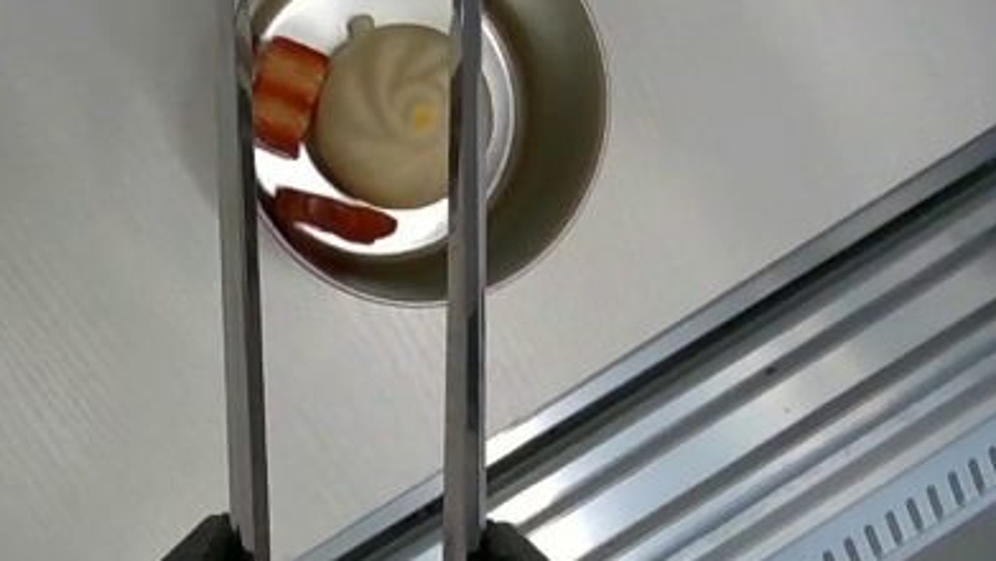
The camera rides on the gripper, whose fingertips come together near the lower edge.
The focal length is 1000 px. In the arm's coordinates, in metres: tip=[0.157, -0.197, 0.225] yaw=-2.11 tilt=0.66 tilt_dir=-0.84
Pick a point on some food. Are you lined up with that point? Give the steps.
Food: at (291, 70)
Going straight down, the gripper lands at: (237, 325)
Gap right in the image ≈ 0.016 m
Gap up in the image ≈ 0.084 m
Image right, in the arm's axes = (cos(yaw), sin(yaw)) = (cos(-2.11), sin(-2.11)) = (-0.513, -0.858)
Image up, in the arm's axes = (-sin(yaw), cos(yaw)) = (0.858, -0.513)
Move = gap right × image right + gap up × image up = 0.016 × (-0.513, -0.858) + 0.084 × (0.858, -0.513) = (0.064, -0.057) m
Target = tip + move = (0.157, -0.197) + (0.064, -0.057) = (0.221, -0.254) m
Length of the move = √(0.064² + (-0.057)²) = 0.086 m
Lined up (within 0.02 m)? 0.086 ≥ 0.02, so no
